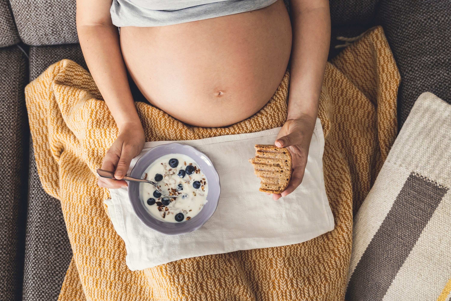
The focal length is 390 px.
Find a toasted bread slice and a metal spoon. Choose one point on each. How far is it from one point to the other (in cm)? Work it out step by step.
Toasted bread slice: at (272, 167), depth ≈ 71.3 cm
Metal spoon: at (130, 179), depth ≈ 68.9 cm
Difference in the image plane ≈ 25.8 cm
Depth difference = 71.3 - 68.9 = 2.4 cm
Straight-line distance = √(difference in the image plane² + depth difference²) = √(25.8² + 2.4²) = 25.9 cm
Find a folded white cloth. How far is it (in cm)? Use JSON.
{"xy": [234, 207], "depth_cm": 78.8}
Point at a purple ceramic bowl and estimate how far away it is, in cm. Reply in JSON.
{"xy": [209, 197], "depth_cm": 75.7}
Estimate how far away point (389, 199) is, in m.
0.824
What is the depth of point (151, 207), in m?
0.739
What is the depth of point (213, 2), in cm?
72.0
